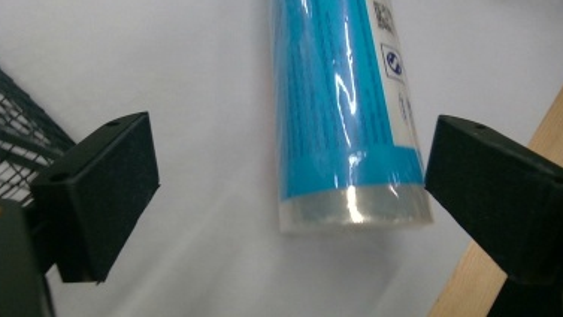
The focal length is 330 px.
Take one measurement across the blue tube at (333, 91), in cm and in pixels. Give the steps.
Real size: about 5.4 cm
Edge pixels: (276, 96), (406, 87)
Apparent size = sqrt((406 - 276)^2 + (96 - 87)^2) = 130 px
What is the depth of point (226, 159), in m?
0.172
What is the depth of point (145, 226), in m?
0.159
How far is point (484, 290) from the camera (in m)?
0.152
